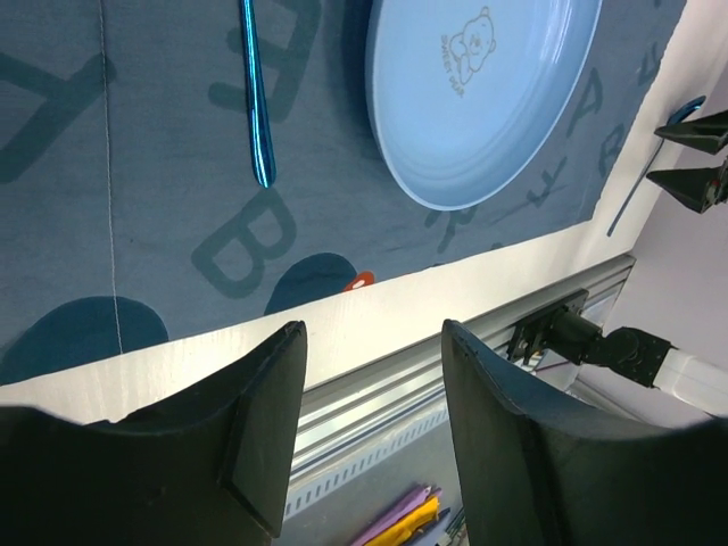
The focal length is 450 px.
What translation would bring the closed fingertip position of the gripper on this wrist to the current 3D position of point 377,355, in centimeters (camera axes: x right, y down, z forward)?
(0.5, 5.1, 23.4)

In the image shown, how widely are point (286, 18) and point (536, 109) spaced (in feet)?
0.692

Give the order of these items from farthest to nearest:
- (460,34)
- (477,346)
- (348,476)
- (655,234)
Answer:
(655,234)
(348,476)
(460,34)
(477,346)

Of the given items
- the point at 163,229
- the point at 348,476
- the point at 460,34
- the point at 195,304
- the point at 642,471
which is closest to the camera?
the point at 642,471

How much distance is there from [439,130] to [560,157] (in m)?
0.194

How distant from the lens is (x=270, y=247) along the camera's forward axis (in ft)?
0.809

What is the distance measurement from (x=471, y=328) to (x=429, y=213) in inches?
8.07

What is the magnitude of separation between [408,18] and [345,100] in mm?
54

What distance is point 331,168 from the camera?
248 mm

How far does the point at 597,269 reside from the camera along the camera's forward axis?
2.317 ft

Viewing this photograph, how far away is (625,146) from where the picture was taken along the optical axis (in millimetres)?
526

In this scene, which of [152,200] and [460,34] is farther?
[460,34]

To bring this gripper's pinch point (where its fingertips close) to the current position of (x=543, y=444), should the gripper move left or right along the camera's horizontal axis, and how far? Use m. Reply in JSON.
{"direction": "right", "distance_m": 0.022}

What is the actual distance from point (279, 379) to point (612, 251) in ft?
2.418

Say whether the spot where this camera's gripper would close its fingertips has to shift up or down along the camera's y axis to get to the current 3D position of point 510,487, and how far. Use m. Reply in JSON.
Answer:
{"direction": "down", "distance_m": 0.017}

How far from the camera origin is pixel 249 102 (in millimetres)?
198

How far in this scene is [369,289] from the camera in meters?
0.326

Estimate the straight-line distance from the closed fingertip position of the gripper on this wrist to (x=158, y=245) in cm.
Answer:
11.6

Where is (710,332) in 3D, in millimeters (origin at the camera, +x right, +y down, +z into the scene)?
(596, 103, 768)

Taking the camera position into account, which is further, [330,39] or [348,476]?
[348,476]

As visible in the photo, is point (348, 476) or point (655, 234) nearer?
point (348, 476)

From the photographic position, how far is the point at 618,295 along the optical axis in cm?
86.3

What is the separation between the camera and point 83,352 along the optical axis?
0.666 ft

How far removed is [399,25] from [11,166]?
0.182 metres

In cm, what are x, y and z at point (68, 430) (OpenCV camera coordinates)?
(-2.8, 1.4, 4.0)

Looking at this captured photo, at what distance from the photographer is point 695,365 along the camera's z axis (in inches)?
20.26

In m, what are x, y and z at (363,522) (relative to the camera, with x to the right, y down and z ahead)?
(-0.008, 0.300, 0.531)
